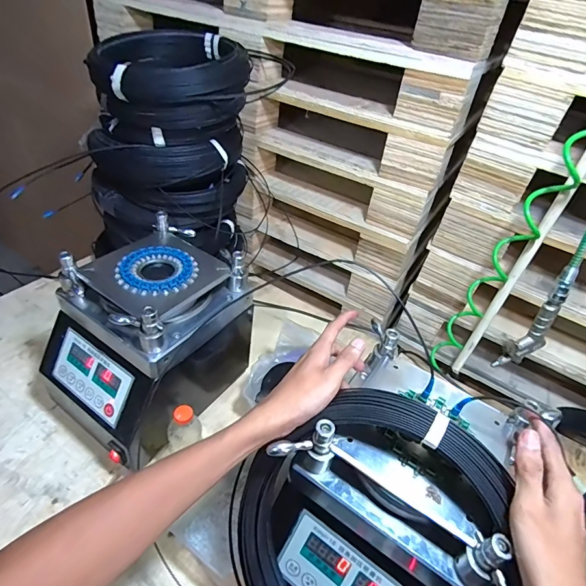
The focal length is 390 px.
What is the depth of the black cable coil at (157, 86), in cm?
82.1
